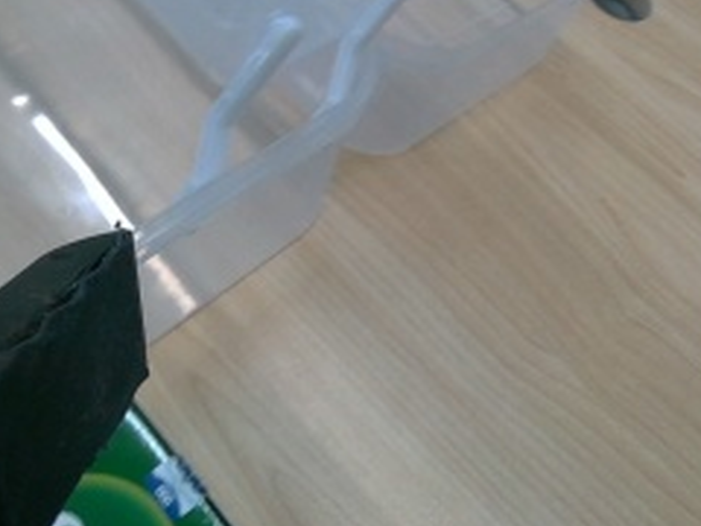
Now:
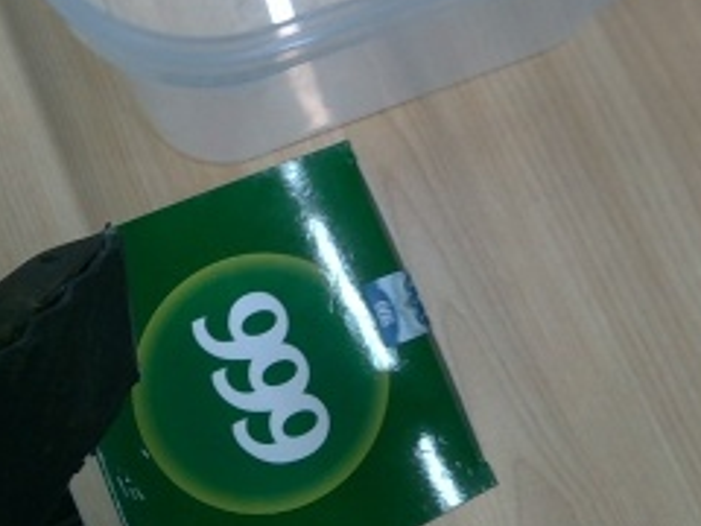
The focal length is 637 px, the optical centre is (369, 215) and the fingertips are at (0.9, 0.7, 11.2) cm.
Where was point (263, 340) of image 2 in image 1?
out of view
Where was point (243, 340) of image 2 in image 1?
out of view
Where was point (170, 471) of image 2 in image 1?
out of view
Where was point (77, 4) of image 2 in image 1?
out of view
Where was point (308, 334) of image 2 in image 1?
out of view
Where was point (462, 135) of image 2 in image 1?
[249, 324]
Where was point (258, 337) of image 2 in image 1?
out of view
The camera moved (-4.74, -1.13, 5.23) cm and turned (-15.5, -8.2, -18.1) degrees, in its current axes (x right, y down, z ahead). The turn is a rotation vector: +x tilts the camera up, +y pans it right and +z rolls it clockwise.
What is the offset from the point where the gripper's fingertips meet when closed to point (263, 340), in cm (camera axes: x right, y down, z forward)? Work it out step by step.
Match in image 1: out of view, so can't triangulate
Estimated depth ≈ 13.7 cm
Right of the camera = (x - centre x) * depth / focal length = (263 - 369) * 13.7 / 637 = -2.3 cm
Down from the camera = (y - centre y) * depth / focal length = (340 - 215) * 13.7 / 637 = 2.7 cm
From the fingertips = (right, down, depth) - fingertips = (-2.3, 2.7, 13.7) - (0.9, 0.7, 11.2) = (-3.2, 2.0, 2.5) cm
Would the fingertips close on that exact spot? no
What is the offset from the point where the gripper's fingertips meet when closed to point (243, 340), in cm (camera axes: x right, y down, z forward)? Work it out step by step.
Match in image 1: out of view, so can't triangulate
Estimated depth ≈ 13.7 cm
Right of the camera = (x - centre x) * depth / focal length = (243 - 369) * 13.7 / 637 = -2.7 cm
Down from the camera = (y - centre y) * depth / focal length = (340 - 215) * 13.7 / 637 = 2.7 cm
From the fingertips = (right, down, depth) - fingertips = (-2.7, 2.7, 13.7) - (0.9, 0.7, 11.2) = (-3.6, 2.0, 2.5) cm
Would the fingertips close on that exact spot? no
